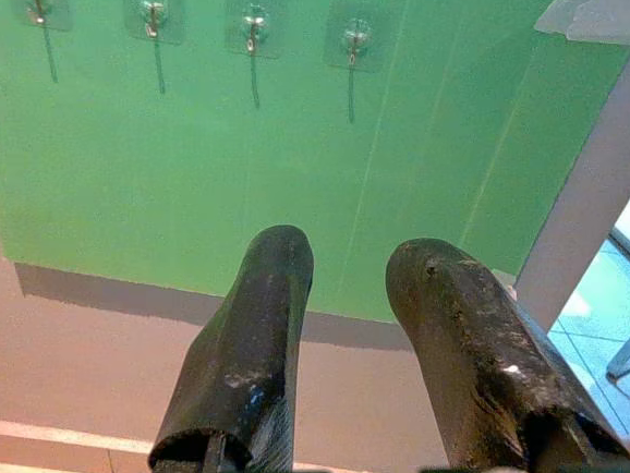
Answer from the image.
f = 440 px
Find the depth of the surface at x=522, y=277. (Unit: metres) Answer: 0.495
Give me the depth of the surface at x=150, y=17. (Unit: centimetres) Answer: 37.6
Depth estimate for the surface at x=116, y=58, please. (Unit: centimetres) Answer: 39.5
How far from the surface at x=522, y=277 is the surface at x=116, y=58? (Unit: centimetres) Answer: 47.2
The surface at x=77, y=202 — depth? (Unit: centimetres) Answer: 47.3
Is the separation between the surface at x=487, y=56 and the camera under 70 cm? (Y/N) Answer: Y
